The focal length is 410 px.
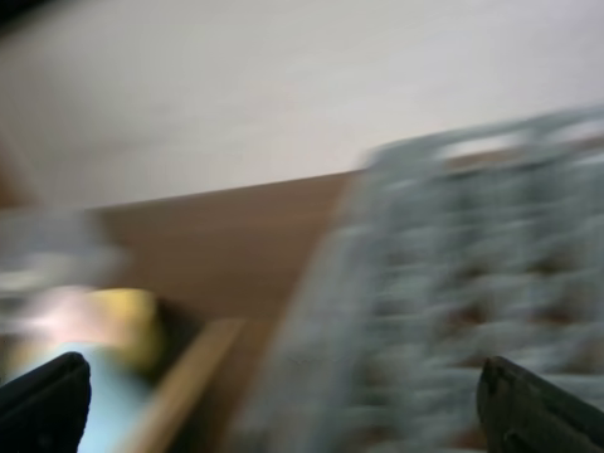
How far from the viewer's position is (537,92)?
1.701 feet

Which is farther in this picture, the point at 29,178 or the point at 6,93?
the point at 29,178

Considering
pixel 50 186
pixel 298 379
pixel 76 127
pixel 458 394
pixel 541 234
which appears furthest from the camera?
pixel 50 186

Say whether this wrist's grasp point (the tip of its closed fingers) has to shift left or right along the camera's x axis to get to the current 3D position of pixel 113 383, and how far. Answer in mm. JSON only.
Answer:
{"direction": "left", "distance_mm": 148}

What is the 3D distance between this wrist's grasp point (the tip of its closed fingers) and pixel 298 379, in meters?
0.129

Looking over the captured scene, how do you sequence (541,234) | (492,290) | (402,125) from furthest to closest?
1. (402,125)
2. (541,234)
3. (492,290)

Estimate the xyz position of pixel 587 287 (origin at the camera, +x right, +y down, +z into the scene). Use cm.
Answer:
(20.4, 4.4, 30.0)

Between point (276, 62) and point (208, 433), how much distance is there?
506 mm

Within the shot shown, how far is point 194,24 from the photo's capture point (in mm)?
621

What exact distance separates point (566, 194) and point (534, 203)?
0.088 feet

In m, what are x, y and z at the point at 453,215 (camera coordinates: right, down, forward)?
(0.153, -0.011, 0.421)

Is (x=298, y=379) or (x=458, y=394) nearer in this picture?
(x=298, y=379)

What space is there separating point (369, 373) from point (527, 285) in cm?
14.4

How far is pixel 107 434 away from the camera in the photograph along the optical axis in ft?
0.934

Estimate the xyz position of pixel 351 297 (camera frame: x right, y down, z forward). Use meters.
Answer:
(0.034, 0.049, 0.286)

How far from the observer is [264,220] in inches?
23.49

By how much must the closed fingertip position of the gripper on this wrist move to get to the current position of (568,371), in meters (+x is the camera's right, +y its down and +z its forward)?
(0.166, 0.054, 0.160)

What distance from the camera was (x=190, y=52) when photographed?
64.8 centimetres

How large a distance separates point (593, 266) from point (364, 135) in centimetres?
37.3

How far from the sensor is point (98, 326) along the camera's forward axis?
36.1cm

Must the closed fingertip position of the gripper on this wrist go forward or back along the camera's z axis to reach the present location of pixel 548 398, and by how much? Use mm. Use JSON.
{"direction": "back", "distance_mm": 21}

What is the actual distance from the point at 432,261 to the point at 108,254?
1.702ft

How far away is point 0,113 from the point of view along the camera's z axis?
2.920 ft

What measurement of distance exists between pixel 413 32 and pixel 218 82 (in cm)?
31.0

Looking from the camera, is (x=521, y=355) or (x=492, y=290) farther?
(x=492, y=290)

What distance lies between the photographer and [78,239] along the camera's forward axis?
2.256 ft

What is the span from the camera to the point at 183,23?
627 mm
